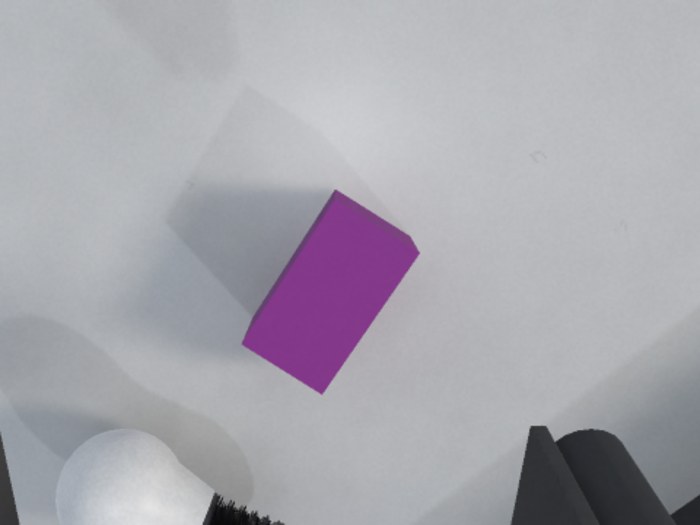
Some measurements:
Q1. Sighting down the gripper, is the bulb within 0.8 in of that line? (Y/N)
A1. N

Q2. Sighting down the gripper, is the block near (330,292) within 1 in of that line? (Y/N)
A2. Y

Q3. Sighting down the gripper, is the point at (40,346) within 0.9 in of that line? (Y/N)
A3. N

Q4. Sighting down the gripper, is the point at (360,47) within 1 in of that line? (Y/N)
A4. N

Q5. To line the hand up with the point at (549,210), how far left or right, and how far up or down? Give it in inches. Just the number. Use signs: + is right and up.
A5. (+2.3, +0.5)

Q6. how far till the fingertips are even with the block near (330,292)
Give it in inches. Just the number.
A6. 1.8

